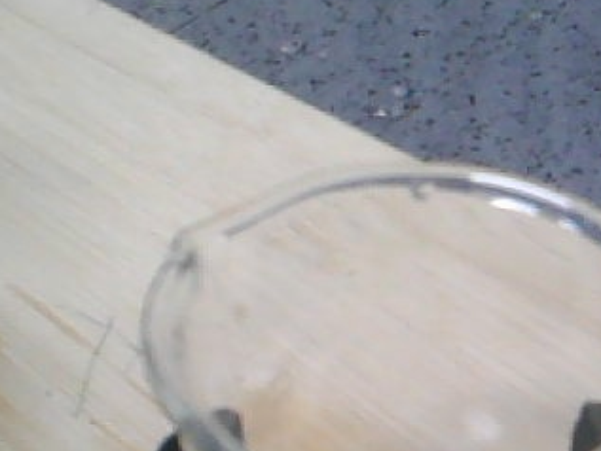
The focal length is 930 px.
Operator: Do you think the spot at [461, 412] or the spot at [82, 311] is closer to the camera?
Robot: the spot at [461, 412]
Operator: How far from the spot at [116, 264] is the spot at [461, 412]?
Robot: about 7.2 cm
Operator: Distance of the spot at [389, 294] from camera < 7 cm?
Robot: nope
